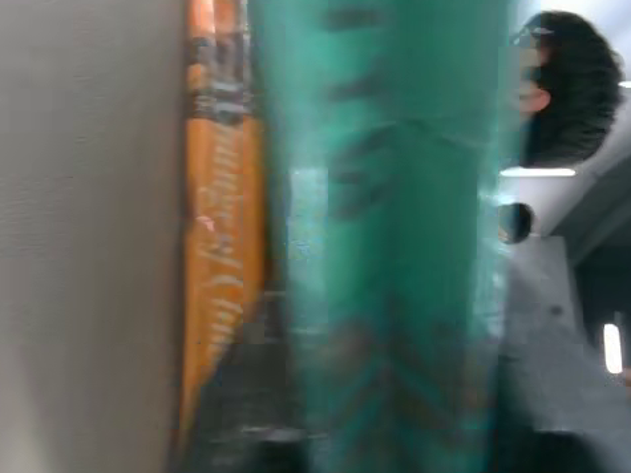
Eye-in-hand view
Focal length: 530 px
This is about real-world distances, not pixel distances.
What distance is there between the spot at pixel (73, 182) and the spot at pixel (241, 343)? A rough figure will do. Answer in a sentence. The spot at pixel (73, 182) and the spot at pixel (241, 343) are 3 inches apart.
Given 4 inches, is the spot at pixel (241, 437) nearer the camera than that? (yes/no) Yes.
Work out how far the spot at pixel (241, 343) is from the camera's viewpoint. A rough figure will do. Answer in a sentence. Relative to the camera, the spot at pixel (241, 343) sits at a depth of 3 inches.
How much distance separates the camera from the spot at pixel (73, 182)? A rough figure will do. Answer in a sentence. In camera coordinates, the spot at pixel (73, 182) has a depth of 5 inches.
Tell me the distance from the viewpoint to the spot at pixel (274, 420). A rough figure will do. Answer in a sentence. Relative to the camera, the spot at pixel (274, 420) sits at a depth of 2 inches.
